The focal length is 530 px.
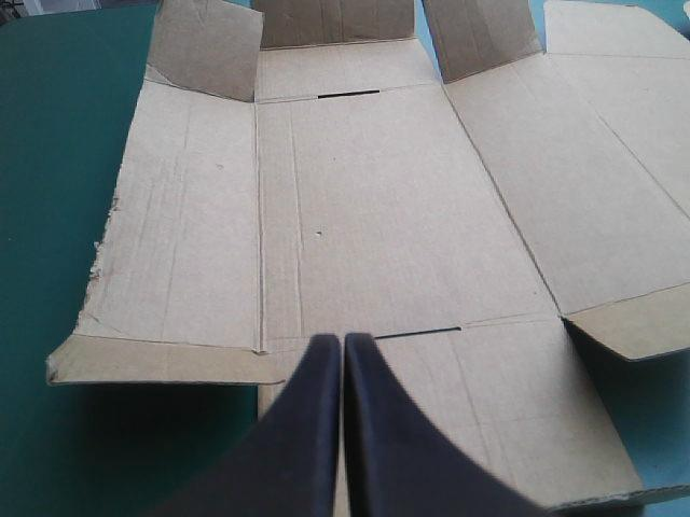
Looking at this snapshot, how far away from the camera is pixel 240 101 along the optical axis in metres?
0.496

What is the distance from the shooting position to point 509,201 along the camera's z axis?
39.2 centimetres

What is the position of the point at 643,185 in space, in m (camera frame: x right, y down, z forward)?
(0.225, -0.034, 0.400)

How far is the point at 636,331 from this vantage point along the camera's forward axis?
291 mm

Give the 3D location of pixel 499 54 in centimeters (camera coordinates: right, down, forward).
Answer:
(15.3, -17.1, 51.6)

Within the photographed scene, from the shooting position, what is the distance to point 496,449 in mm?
266

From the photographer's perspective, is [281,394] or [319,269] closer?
[281,394]

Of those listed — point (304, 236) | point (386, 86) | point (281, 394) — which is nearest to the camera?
point (281, 394)

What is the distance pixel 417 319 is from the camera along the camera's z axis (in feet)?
1.054

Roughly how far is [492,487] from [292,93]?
472 millimetres

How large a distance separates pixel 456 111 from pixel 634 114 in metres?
0.150

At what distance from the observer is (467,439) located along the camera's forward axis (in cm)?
26.9

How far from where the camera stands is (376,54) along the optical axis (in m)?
0.554

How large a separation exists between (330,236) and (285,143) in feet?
0.380

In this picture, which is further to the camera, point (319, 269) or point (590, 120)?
point (590, 120)

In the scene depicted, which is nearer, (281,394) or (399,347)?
(281,394)

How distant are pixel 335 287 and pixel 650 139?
0.296 meters

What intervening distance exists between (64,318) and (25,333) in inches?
0.86

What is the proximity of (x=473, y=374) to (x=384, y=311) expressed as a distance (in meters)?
0.063

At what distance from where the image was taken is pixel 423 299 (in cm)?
33.1

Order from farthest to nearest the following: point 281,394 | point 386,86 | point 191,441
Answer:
point 386,86 → point 191,441 → point 281,394

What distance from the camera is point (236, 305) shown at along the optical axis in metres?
0.326

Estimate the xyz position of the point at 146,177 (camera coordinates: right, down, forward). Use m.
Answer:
(-0.143, -0.040, 0.394)
